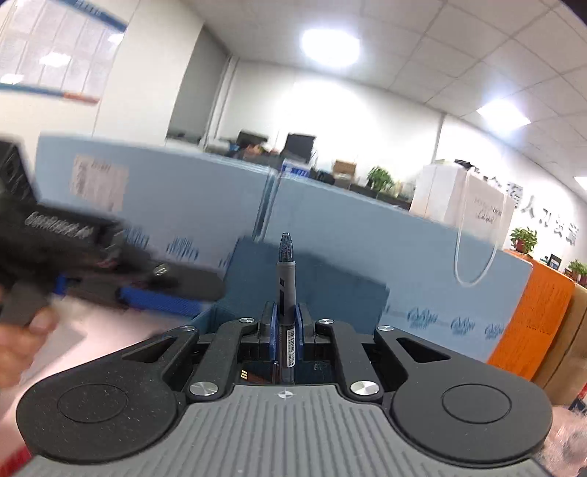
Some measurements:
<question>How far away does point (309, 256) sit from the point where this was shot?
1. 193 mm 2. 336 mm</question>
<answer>2.</answer>
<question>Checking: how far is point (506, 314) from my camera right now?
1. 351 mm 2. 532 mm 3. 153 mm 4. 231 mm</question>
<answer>1.</answer>
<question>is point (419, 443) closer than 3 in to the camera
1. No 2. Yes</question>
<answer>2.</answer>
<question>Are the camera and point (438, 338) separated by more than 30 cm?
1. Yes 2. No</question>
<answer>1.</answer>
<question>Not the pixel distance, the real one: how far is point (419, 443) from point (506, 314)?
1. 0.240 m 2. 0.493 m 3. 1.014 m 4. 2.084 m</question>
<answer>2.</answer>
